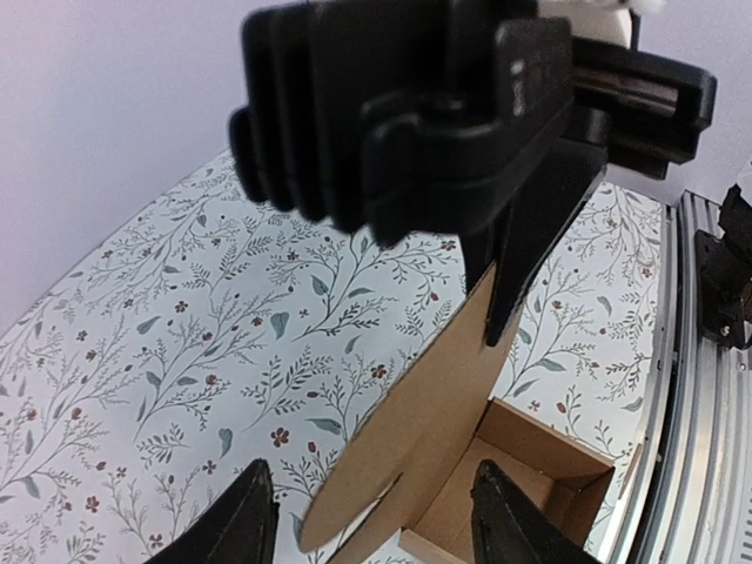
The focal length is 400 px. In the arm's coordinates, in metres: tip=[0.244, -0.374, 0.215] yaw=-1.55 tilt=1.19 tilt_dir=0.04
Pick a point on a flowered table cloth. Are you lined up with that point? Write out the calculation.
Flowered table cloth: at (228, 334)
Where the gripper would land if lowered vertically: (387, 548)
Gap right in the picture ≈ -0.160 m
Gap up in the picture ≈ 0.198 m
Picture right, in the arm's axes = (cos(yaw), sin(yaw)) = (cos(-1.55), sin(-1.55)) = (0.021, -1.000)
Picture up, in the arm's axes = (-sin(yaw), cos(yaw)) = (1.000, 0.021)
Move = gap right * picture right + gap up * picture up = -0.160 * (0.021, -1.000) + 0.198 * (1.000, 0.021) = (0.195, 0.164) m
Target = tip + move = (0.244, -0.374) + (0.195, 0.164) = (0.439, -0.210) m
Distance to move = sqrt(0.195^2 + 0.164^2) = 0.255 m
Lined up (within 0.02 m)? 0.255 >= 0.02, so no
